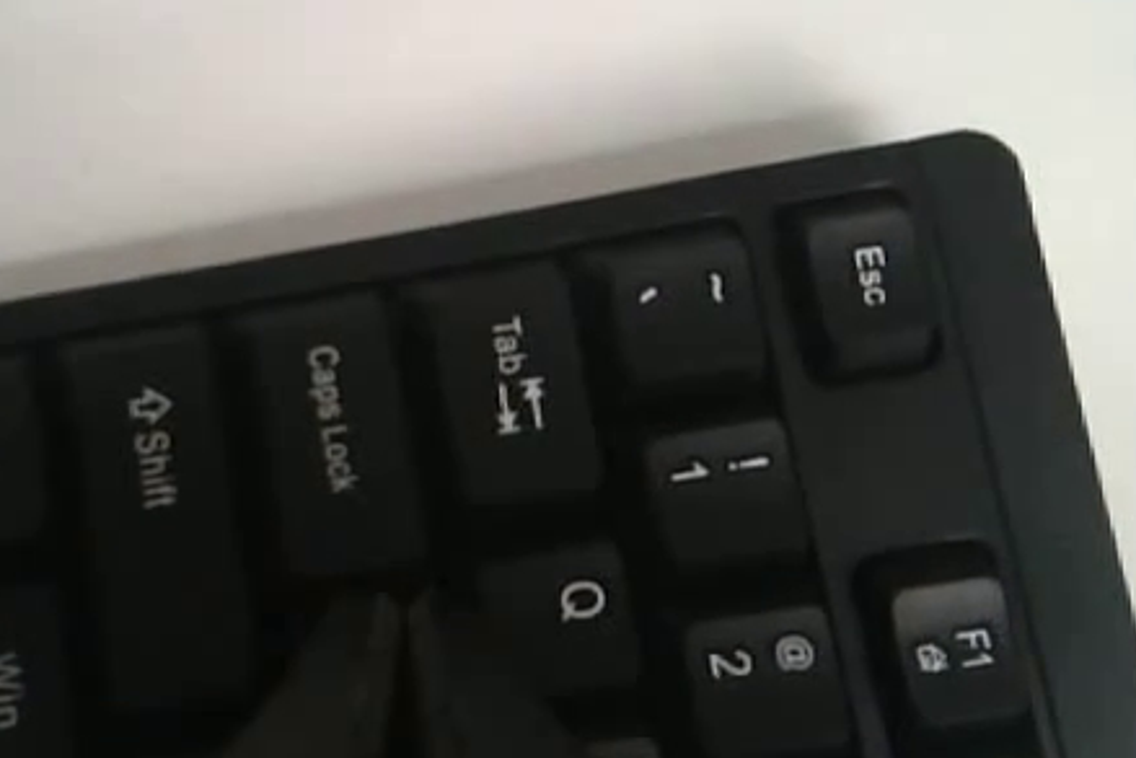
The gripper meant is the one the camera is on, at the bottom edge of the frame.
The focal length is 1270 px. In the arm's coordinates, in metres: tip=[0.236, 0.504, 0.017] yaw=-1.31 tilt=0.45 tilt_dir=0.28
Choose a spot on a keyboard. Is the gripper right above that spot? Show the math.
Keyboard: at (736, 435)
Where the gripper would land: (396, 713)
Error right in the picture ≈ 0.033 m
Error up in the picture ≈ 0.031 m
Picture right, in the arm's axes = (cos(yaw), sin(yaw)) = (cos(-1.31), sin(-1.31)) = (0.258, -0.966)
Picture up, in the arm's axes = (-sin(yaw), cos(yaw)) = (0.966, 0.258)
Move = error right × picture right + error up × picture up = 0.033 × (0.258, -0.966) + 0.031 × (0.966, 0.258) = (0.038, -0.024) m
New position = tip + move = (0.236, 0.504) + (0.038, -0.024) = (0.274, 0.480) m
Distance to move = √(0.038² + (-0.024)²) = 0.045 m
Lined up (within 0.02 m)? 0.045 ≥ 0.02, so no
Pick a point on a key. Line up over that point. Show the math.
Key: at (500, 332)
Where the gripper would land: (396, 713)
Error right in the picture ≈ 0.010 m
Error up in the picture ≈ 0.042 m
Picture right, in the arm's axes = (cos(yaw), sin(yaw)) = (cos(-1.31), sin(-1.31)) = (0.258, -0.966)
Picture up, in the arm's axes = (-sin(yaw), cos(yaw)) = (0.966, 0.258)
Move = error right × picture right + error up × picture up = 0.010 × (0.258, -0.966) + 0.042 × (0.966, 0.258) = (0.043, 0.001) m
New position = tip + move = (0.236, 0.504) + (0.043, 0.001) = (0.279, 0.505) m
Distance to move = √(0.043² + 0.001²) = 0.043 m
Lined up before moving (within 0.02 m)? 0.043 ≥ 0.02, so no
